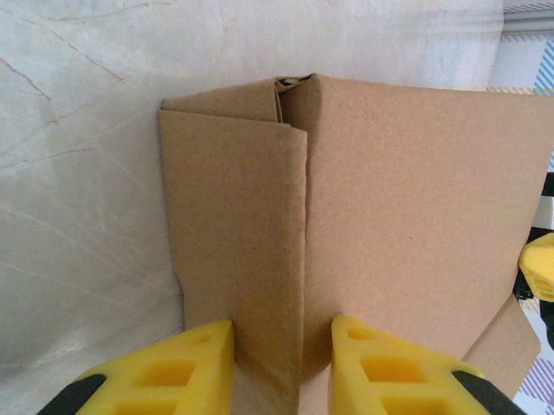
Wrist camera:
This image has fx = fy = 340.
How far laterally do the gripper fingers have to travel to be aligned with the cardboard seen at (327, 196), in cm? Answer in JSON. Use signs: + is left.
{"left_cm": -1.1}
